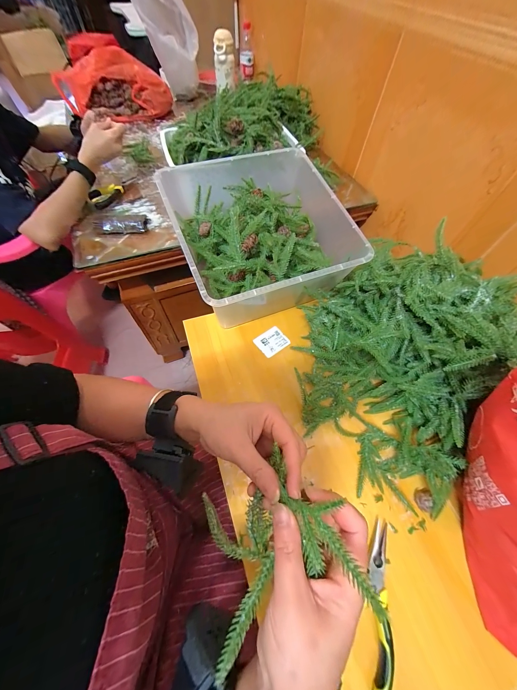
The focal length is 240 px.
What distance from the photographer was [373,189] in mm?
704

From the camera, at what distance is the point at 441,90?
476 millimetres

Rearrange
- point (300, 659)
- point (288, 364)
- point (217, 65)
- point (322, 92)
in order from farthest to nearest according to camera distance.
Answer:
1. point (322, 92)
2. point (217, 65)
3. point (288, 364)
4. point (300, 659)

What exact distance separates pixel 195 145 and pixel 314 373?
0.548 m

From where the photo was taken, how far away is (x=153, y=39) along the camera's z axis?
916 millimetres

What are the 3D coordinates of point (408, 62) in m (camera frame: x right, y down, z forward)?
(0.315, -0.593, 0.505)

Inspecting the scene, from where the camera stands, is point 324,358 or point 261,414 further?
point 324,358

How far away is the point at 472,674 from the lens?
10.37 inches

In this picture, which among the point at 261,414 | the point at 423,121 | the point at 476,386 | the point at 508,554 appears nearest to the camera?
the point at 261,414

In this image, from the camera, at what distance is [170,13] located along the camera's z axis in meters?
0.914

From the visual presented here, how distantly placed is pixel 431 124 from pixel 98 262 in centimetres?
77.4

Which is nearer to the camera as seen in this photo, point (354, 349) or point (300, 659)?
point (300, 659)

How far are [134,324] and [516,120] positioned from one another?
4.392 ft

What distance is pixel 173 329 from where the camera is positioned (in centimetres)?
83.0

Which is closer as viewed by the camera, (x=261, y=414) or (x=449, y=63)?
(x=261, y=414)

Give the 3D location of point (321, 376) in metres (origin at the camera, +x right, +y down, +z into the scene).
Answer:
(0.108, 0.055, 0.414)

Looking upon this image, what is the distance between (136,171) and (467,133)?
0.830 meters

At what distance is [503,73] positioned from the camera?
0.396 meters

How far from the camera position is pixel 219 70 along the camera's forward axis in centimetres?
104.7

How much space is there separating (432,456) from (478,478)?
49mm

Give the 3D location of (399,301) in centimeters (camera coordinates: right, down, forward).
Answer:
(21.3, -6.5, 36.3)

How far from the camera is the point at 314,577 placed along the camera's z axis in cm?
16.4

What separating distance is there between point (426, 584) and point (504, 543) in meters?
0.109
